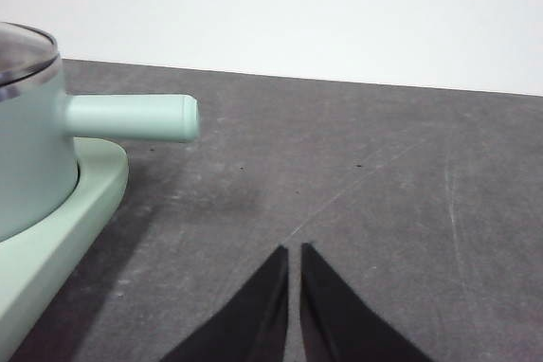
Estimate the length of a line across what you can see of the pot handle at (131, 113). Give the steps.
True size: about 2.8 cm
Edge pixels: (131, 95), (131, 138)
Size in pixels = 138 - 95 = 43 px
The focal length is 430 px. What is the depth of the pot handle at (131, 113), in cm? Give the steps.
Depth = focal length * true size / size in pixels = 430 * 2.8 / 43 = 28.0 cm
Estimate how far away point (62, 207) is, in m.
0.274
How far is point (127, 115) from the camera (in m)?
0.265
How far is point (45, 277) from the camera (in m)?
0.234
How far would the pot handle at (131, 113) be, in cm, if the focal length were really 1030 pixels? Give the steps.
Depth = focal length * true size / size in pixels = 1030 * 2.8 / 43 = 67.1 cm
